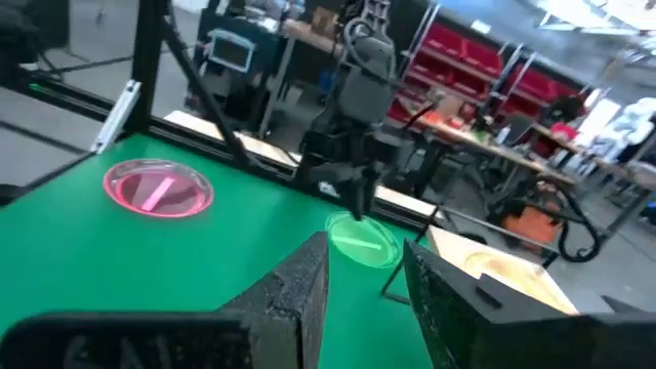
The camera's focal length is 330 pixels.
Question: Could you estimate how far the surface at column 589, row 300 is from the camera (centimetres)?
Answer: 252.3 cm.

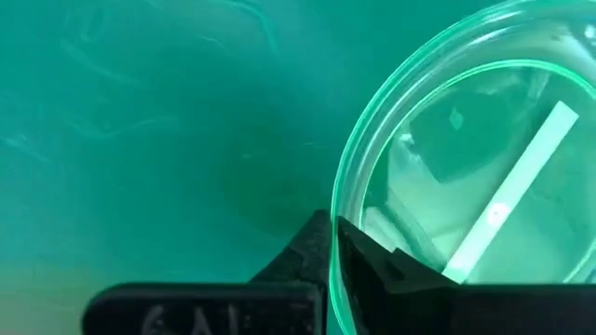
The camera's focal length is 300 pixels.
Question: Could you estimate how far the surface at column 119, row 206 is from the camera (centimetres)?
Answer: 9.6 cm.

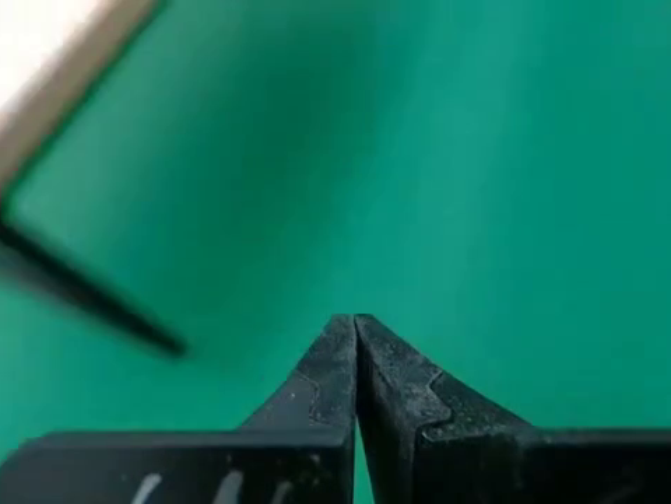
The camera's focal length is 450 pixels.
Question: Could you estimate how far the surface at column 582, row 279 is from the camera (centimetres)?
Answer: 22.1 cm.

